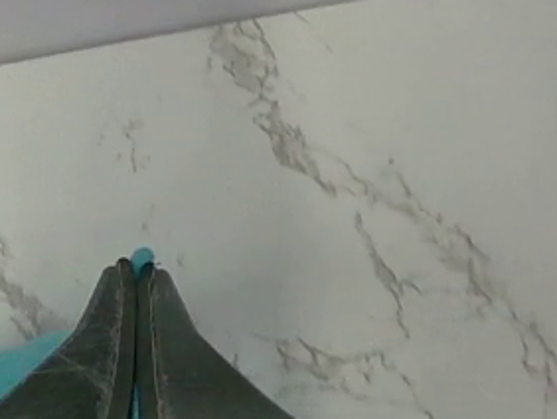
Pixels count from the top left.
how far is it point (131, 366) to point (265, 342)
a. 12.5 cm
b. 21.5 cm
a. 12.5 cm
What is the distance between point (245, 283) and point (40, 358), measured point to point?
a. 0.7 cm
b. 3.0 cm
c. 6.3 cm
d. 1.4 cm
c. 6.3 cm
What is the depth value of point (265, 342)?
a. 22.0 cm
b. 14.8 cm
a. 22.0 cm
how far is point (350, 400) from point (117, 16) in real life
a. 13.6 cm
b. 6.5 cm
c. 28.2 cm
a. 13.6 cm
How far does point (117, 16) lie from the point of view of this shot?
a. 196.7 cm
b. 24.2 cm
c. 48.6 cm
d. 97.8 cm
b. 24.2 cm
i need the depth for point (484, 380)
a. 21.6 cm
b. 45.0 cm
a. 21.6 cm
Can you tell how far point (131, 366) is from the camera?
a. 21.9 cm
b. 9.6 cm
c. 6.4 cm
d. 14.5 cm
b. 9.6 cm
